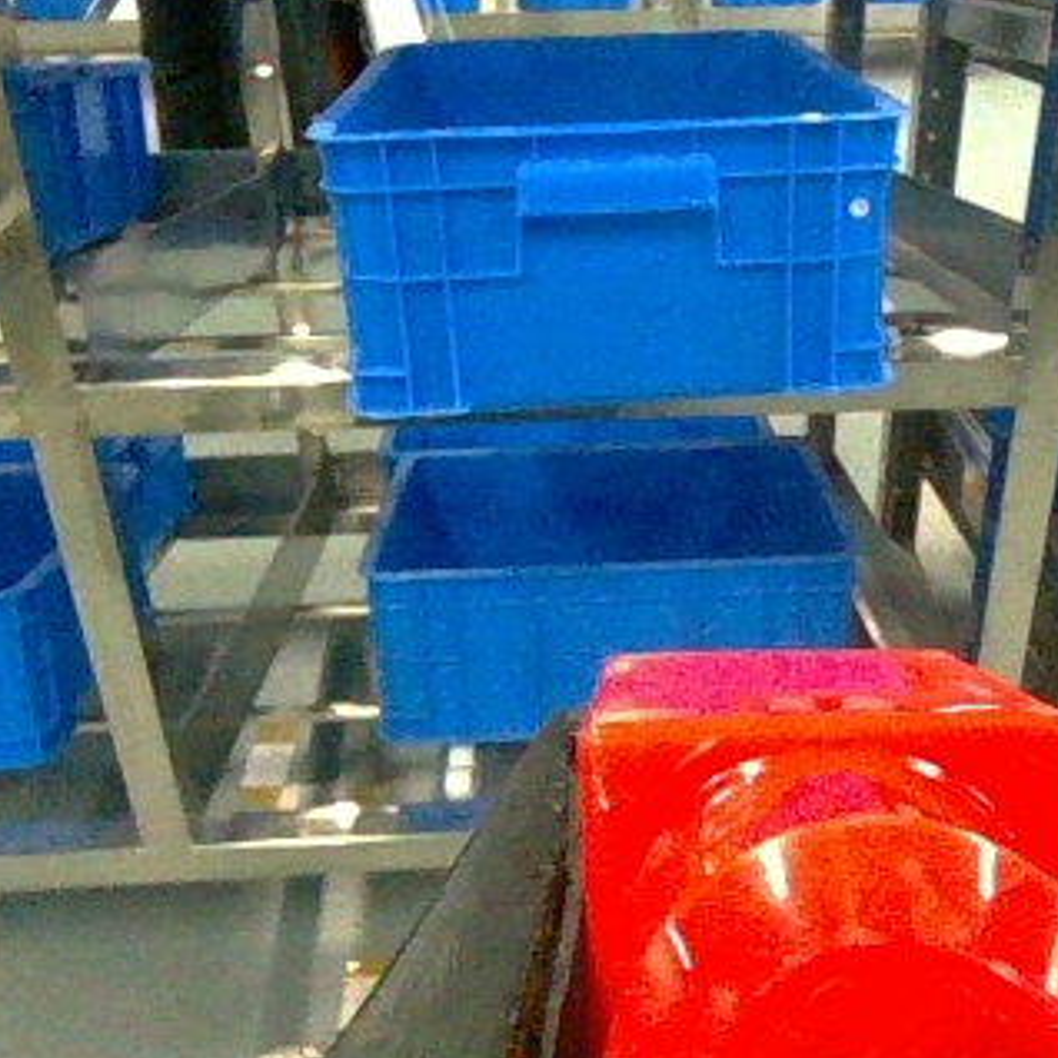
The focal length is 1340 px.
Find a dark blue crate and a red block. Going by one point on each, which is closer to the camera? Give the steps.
Dark blue crate: at (730, 580), depth: about 112.2 cm
Red block: at (870, 1013), depth: about 6.5 cm
Depths: 6.5 < 112.2
Answer: red block
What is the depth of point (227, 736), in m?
1.302
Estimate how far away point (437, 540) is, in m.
1.377
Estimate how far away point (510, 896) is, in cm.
7.0
